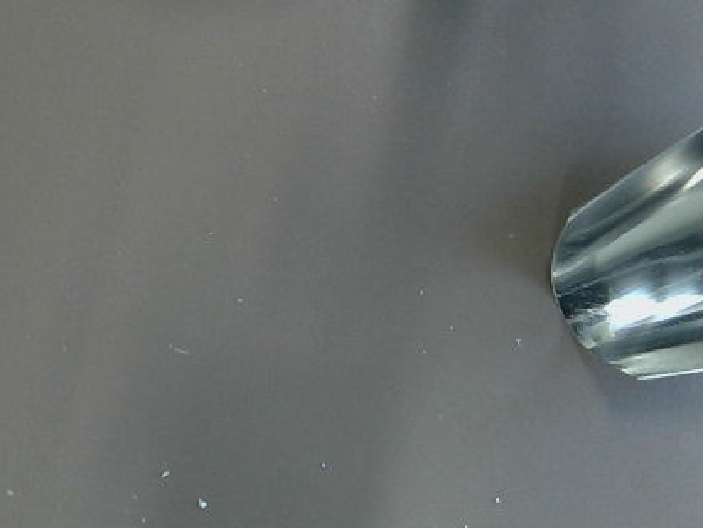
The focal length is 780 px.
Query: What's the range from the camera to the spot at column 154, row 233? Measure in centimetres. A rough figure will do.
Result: 33 centimetres.
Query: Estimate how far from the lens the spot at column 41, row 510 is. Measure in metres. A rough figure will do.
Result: 0.33 metres.
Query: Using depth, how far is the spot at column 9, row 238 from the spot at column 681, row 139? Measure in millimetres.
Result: 286 millimetres.
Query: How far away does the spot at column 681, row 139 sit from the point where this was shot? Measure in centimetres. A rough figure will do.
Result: 32 centimetres.
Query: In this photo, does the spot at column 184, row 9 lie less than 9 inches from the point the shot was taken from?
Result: No.
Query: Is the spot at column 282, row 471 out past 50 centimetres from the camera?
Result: No.
